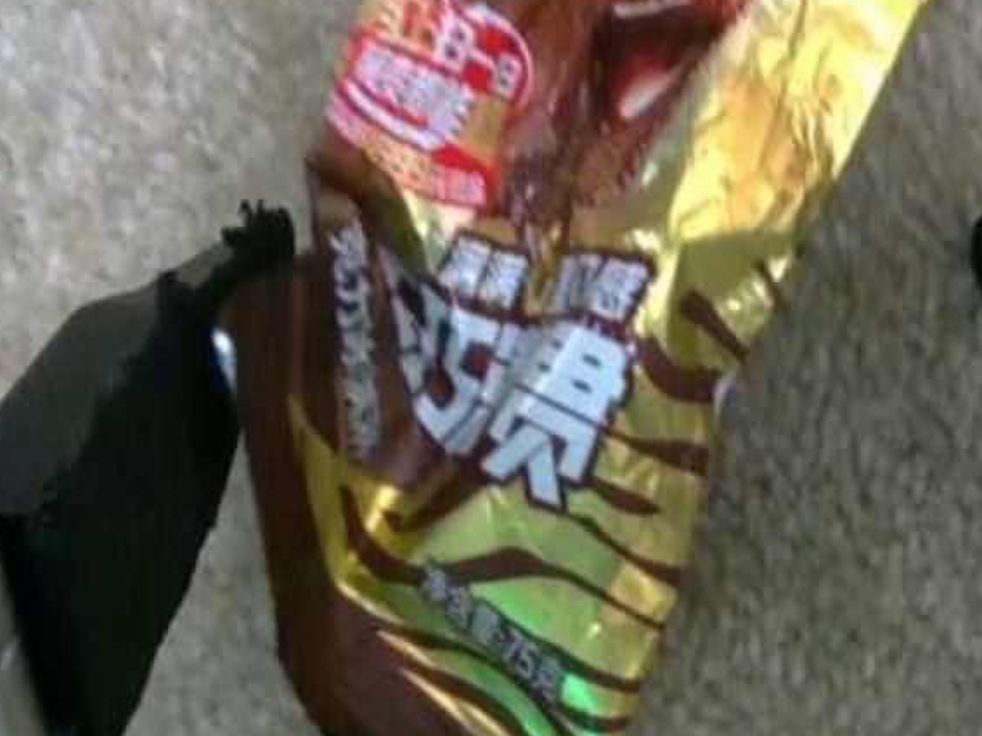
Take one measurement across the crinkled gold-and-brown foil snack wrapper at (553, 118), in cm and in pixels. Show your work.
Actual span ≈ 5.9 cm
Edges: (351, 30), (804, 227)
Apparent span = √((804 - 351)² + (227 - 30)²) = 494 px
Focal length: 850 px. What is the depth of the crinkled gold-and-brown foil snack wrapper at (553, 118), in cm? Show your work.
Distance from the camera = focal length · actual span / apparent span = 850 · 5.9 / 494 = 10.2 cm
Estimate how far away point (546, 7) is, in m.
0.11
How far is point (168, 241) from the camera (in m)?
0.13
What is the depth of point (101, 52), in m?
0.13
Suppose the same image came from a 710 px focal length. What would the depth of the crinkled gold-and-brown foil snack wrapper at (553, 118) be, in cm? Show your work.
Distance from the camera = focal length · actual span / apparent span = 710 · 5.9 / 494 = 8.5 cm
